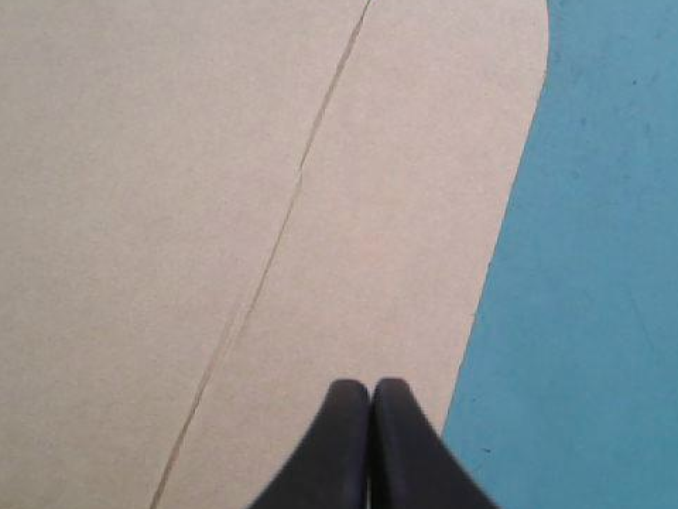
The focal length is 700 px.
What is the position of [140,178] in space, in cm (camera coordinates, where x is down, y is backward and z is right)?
(-3.3, -30.3, -8.5)

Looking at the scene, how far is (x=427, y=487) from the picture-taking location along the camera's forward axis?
8.4 cm

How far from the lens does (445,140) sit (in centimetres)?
34.3

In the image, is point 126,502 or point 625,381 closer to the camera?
point 126,502

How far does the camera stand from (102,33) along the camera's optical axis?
31.9 cm

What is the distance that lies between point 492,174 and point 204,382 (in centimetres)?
17.0

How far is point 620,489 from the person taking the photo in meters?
0.313

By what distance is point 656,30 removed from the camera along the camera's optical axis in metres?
0.394

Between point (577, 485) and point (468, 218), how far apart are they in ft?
0.424

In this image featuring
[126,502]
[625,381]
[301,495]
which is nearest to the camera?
[301,495]

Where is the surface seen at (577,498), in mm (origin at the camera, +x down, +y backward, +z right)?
(107, -308, 105)

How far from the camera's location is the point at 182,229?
0.301 meters

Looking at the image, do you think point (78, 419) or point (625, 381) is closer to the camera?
point (78, 419)

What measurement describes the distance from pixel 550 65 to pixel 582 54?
23mm

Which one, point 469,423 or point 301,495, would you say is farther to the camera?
point 469,423

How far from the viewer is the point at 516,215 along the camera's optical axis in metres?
0.340

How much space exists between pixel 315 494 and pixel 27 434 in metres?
0.218

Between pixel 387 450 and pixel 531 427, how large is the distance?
23.7cm

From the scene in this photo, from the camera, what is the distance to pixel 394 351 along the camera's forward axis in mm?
307

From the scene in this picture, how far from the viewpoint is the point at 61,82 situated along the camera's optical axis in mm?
308

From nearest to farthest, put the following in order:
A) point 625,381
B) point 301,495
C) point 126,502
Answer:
point 301,495 < point 126,502 < point 625,381

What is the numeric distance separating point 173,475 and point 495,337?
0.151 metres

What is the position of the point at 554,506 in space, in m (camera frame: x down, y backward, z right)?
(0.110, -0.304, 0.094)
